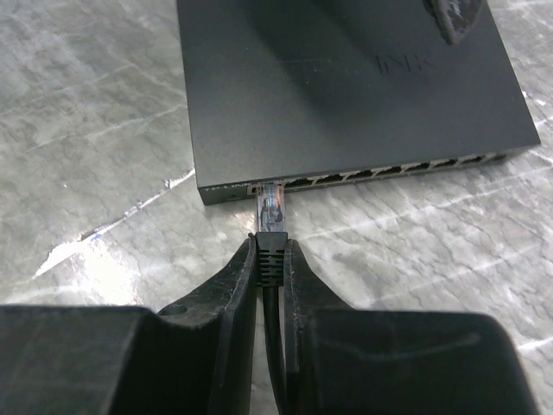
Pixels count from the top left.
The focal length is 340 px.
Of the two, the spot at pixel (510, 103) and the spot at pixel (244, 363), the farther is the spot at pixel (510, 103).
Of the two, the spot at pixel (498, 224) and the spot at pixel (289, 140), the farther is the spot at pixel (498, 224).
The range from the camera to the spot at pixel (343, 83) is 0.157 m.
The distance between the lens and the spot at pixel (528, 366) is 0.155 m.
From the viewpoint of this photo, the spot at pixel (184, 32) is 0.153 m away.
